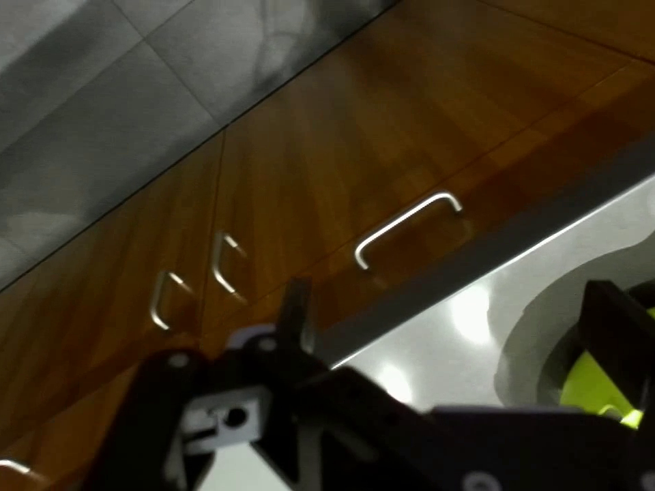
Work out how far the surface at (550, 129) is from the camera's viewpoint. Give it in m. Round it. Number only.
0.45

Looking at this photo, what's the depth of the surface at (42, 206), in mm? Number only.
1331

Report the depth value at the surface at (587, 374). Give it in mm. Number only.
356

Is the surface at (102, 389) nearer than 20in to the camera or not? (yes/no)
no

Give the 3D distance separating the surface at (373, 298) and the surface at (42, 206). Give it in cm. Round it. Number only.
119

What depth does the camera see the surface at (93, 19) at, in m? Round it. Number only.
1.12

